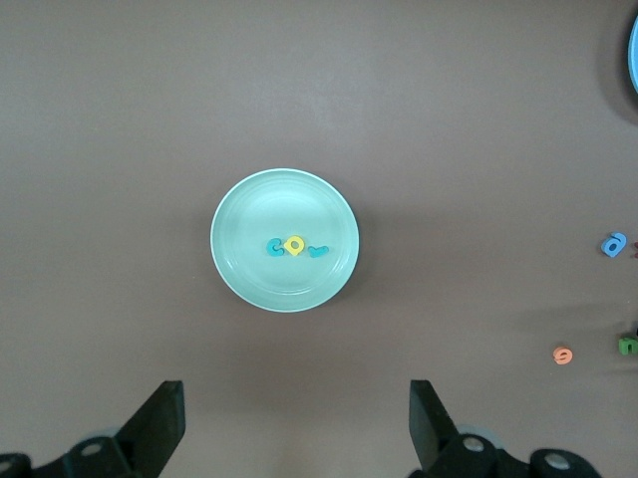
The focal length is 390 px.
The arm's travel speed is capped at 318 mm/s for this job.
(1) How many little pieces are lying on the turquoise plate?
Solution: There are three little pieces on the plate.
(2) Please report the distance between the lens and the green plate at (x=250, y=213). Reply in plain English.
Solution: 20.7in, roughly.
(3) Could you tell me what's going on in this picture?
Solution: A round, pale turquoise plate holding three small colourful letter-like pieces sits on a plain grey-brown surface, with a few more small pieces to the right and black gripper parts along the bottom edge.
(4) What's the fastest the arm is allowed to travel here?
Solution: The arm may travel at up to 318 mm/s.
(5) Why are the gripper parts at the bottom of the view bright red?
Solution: They aren't red; they're black.
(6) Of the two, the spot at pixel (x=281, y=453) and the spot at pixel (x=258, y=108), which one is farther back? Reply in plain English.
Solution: It's the spot at pixel (x=281, y=453).
